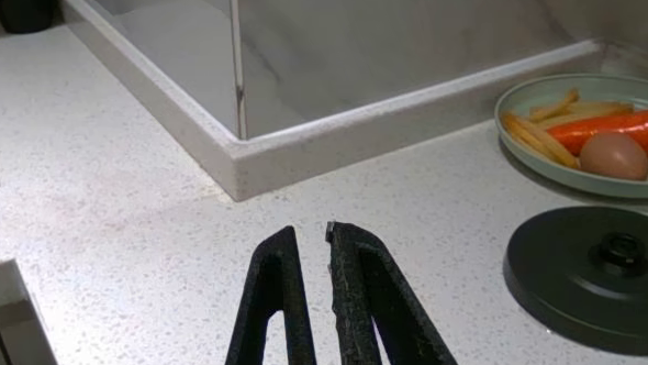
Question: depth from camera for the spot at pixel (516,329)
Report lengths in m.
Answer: 0.440 metres

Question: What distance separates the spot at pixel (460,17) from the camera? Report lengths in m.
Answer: 0.619 metres

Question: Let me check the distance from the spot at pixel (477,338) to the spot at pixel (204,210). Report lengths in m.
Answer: 0.232 metres

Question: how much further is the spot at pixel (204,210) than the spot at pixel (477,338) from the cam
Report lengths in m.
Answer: 0.116 metres

